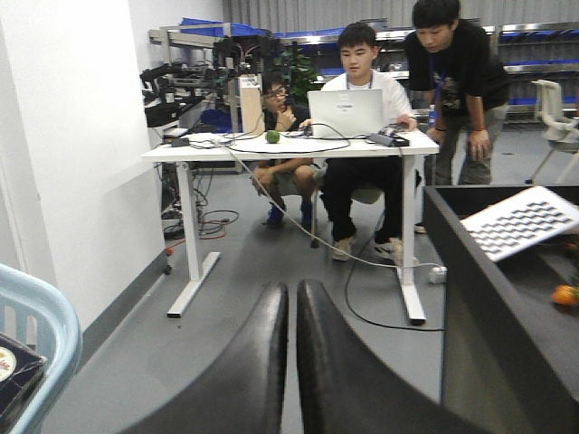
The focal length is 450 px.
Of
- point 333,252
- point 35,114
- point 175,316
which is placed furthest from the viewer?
point 333,252

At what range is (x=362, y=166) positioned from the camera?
7.593ft

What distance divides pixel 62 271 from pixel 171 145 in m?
0.707

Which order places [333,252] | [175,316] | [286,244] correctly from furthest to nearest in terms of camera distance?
1. [286,244]
2. [333,252]
3. [175,316]

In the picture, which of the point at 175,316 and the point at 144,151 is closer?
the point at 175,316

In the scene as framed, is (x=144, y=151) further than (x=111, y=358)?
Yes

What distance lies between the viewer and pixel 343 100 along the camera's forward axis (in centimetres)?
188.9

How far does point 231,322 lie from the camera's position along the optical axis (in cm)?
194.9

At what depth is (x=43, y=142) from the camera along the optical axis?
151.9cm

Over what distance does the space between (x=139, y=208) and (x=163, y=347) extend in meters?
0.715

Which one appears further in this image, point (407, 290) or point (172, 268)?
point (172, 268)

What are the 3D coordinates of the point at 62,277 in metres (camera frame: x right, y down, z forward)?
(-0.801, 0.268, 1.621)

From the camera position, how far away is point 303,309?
0.332 feet

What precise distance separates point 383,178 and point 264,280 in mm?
805

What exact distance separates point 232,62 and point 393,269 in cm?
133.6

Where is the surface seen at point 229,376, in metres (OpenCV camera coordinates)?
(-0.009, 0.029, 0.074)

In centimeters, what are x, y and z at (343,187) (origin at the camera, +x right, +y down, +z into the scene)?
(30.0, -7.8, 237.0)

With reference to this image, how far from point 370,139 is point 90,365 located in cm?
139.8

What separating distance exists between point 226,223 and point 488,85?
1868 millimetres

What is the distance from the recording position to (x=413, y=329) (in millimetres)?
1823

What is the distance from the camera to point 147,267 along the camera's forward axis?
226.8 cm

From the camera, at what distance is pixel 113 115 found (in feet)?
6.403

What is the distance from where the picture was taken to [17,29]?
1394mm
